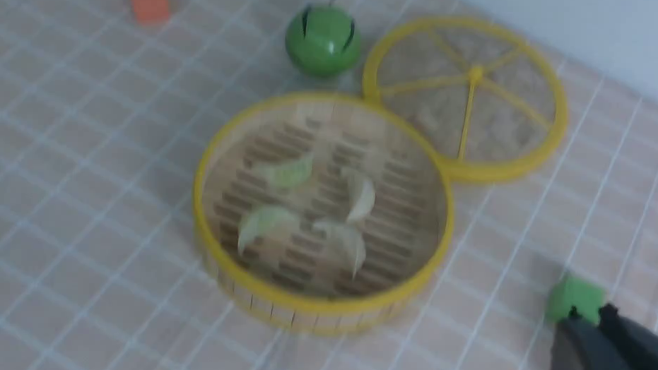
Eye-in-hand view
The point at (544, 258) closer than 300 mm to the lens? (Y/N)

N.

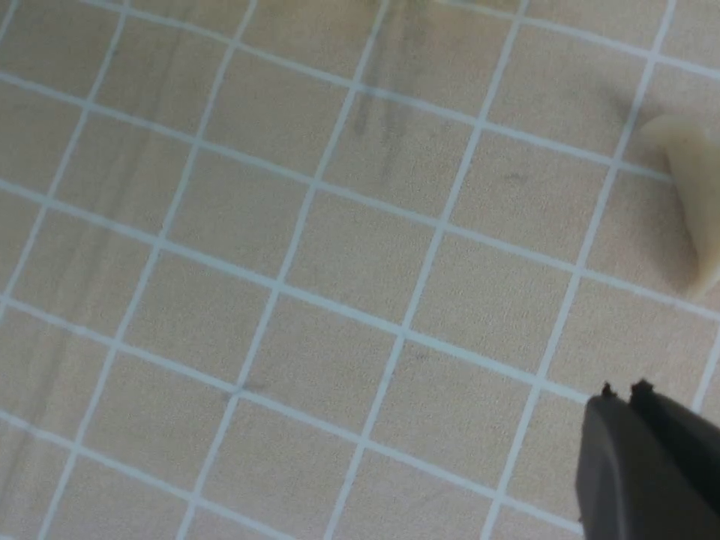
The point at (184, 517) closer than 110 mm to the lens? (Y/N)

N.

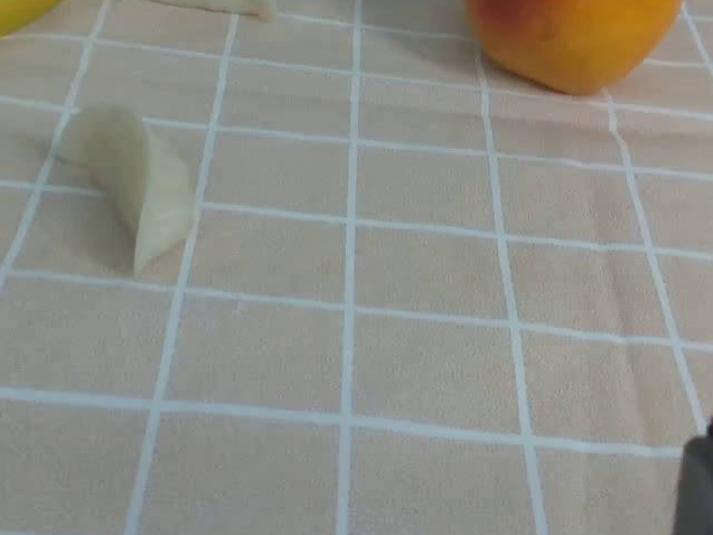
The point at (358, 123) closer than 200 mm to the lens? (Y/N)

N.

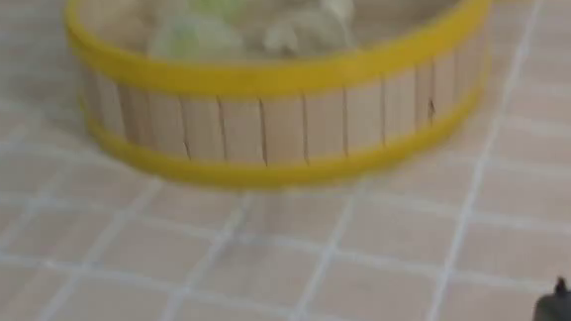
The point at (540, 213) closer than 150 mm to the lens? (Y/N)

N.

